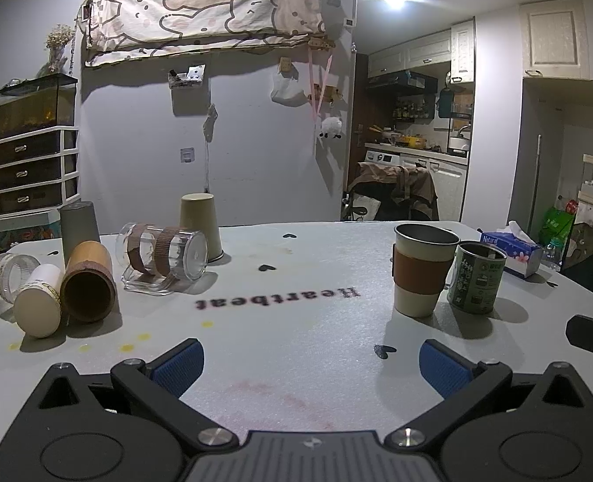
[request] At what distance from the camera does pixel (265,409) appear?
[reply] 23.7 centimeters
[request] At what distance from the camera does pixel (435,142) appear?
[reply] 284.3 centimeters
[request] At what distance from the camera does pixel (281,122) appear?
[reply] 124.5 centimeters
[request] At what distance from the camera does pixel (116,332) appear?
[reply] 32.0 centimeters
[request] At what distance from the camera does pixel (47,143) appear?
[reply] 84.1 centimeters
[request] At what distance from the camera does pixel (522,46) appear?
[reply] 128.6 centimeters
